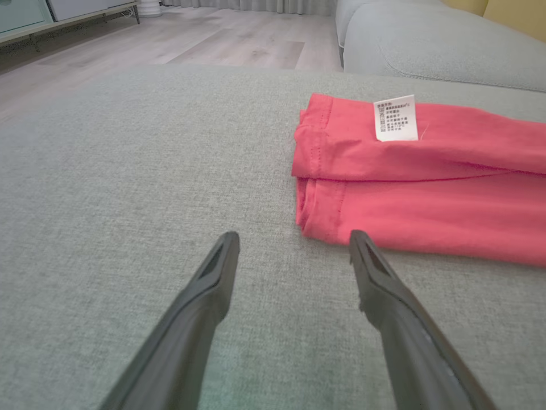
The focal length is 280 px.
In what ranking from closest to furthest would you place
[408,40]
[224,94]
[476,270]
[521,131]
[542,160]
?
[476,270] < [542,160] < [521,131] < [224,94] < [408,40]

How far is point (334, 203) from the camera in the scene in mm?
154

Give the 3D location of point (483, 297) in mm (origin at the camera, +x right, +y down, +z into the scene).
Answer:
(99, 43, 120)

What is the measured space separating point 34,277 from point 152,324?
0.069 meters

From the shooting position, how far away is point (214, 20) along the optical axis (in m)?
2.649

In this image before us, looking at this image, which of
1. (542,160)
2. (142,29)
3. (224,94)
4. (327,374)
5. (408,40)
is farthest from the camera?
(142,29)

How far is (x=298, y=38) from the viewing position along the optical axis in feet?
7.156

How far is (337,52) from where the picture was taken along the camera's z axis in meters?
1.939

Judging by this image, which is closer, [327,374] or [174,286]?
[327,374]

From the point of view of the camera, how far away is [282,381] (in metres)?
0.104

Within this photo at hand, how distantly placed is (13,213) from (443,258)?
24.5 centimetres

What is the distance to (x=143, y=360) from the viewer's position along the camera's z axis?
6.0cm

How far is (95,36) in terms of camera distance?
2.083 m

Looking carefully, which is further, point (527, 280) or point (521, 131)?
point (521, 131)

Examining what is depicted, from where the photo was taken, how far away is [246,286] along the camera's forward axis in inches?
5.14

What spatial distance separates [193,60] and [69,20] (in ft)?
2.834

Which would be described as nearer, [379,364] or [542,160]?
[379,364]

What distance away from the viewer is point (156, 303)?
0.418ft

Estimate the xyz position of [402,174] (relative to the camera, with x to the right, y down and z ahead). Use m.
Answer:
(0.079, -0.019, 0.166)

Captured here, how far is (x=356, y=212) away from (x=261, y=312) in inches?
2.89

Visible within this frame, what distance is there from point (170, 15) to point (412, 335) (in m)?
3.435

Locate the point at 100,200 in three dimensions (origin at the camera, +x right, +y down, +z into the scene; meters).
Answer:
(-0.104, -0.003, 0.175)

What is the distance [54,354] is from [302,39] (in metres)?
2.456
